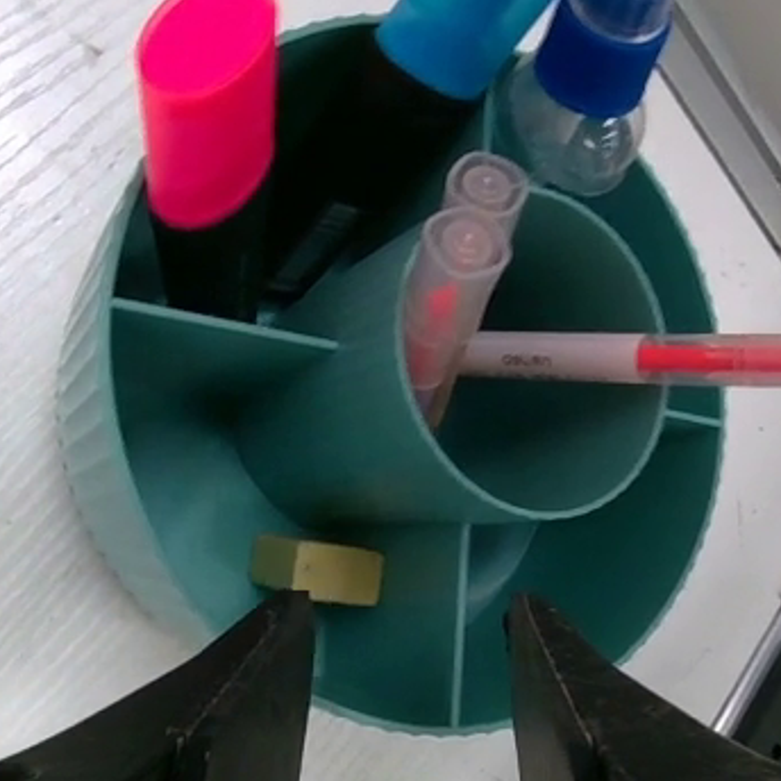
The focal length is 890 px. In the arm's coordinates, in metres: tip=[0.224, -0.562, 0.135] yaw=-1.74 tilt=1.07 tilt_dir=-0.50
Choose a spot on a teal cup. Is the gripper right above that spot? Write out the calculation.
Teal cup: pixel (339, 448)
Going straight down, the gripper lands at: (213, 603)
Offset right in the image: about 0.001 m
Offset up in the image: about 0.032 m
Image right, in the arm's axes = (cos(yaw), sin(yaw)) = (cos(-1.74), sin(-1.74)) = (-0.168, -0.986)
Image up, in the arm's axes = (-sin(yaw), cos(yaw)) = (0.986, -0.168)
Move = offset right * image right + offset up * image up = 0.001 * (-0.168, -0.986) + 0.032 * (0.986, -0.168) = (0.031, -0.006) m
Target = tip + move = (0.224, -0.562) + (0.031, -0.006) = (0.255, -0.568) m
Distance to move = sqrt(0.031^2 + (-0.006)^2) = 0.032 m
Lined up (within 0.02 m)? 0.032 >= 0.02, so no
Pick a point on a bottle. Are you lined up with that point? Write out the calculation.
Bottle: pixel (430, 62)
Going straight down, the gripper lands at: (213, 603)
Offset right in the image: about 0.009 m
Offset up in the image: about 0.105 m
Image right, in the arm's axes = (cos(yaw), sin(yaw)) = (cos(-1.74), sin(-1.74)) = (-0.168, -0.986)
Image up, in the arm's axes = (-sin(yaw), cos(yaw)) = (0.986, -0.168)
Move = offset right * image right + offset up * image up = 0.009 * (-0.168, -0.986) + 0.105 * (0.986, -0.168) = (0.102, -0.027) m
Target = tip + move = (0.224, -0.562) + (0.102, -0.027) = (0.326, -0.589) m
Distance to move = sqrt(0.102^2 + (-0.027)^2) = 0.106 m
Lined up (within 0.02 m)? 0.106 >= 0.02, so no
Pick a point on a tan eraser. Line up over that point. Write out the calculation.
Tan eraser: pixel (334, 573)
Going straight down, the gripper lands at: (213, 603)
Offset right in the image: about 0.010 m
Offset up in the image: about 0.007 m
Image right, in the arm's axes = (cos(yaw), sin(yaw)) = (cos(-1.74), sin(-1.74)) = (-0.168, -0.986)
Image up, in the arm's axes = (-sin(yaw), cos(yaw)) = (0.986, -0.168)
Move = offset right * image right + offset up * image up = 0.010 * (-0.168, -0.986) + 0.007 * (0.986, -0.168) = (0.005, -0.011) m
Target = tip + move = (0.224, -0.562) + (0.005, -0.011) = (0.229, -0.573) m
Distance to move = sqrt(0.005^2 + (-0.011)^2) = 0.012 m
Lined up to begin with (within 0.02 m)? 0.012 < 0.02, so yes
